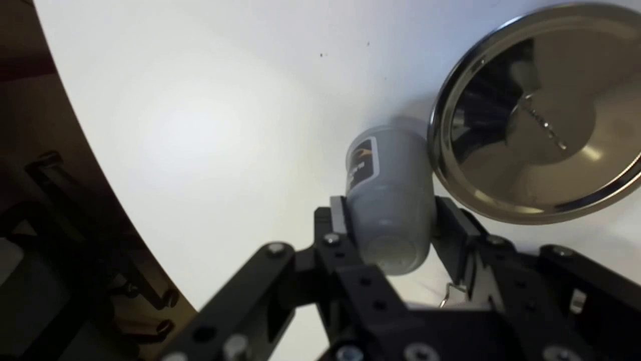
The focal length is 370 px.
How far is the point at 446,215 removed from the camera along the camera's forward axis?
151 mm

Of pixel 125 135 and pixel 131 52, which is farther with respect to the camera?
pixel 125 135

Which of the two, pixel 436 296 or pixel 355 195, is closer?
pixel 355 195

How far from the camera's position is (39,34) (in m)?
1.106

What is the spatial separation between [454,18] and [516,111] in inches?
2.23

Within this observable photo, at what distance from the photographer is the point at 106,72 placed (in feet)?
0.805

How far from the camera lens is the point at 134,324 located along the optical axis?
1.736 metres

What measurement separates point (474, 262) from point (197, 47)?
0.630 ft

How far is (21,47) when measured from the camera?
1133 millimetres

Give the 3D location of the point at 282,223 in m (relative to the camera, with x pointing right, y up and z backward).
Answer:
(-0.029, -0.030, -0.269)

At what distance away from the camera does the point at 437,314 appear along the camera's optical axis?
9.6 centimetres

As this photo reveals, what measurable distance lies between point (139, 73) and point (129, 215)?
0.418 feet

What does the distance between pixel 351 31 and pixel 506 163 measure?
10.9cm

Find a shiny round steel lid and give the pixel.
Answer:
(546, 120)

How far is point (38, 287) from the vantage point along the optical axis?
0.832 m

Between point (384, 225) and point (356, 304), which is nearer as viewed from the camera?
point (356, 304)

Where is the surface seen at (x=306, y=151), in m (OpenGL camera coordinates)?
(-0.011, 0.020, -0.237)

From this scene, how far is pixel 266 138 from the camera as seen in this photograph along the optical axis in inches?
9.40
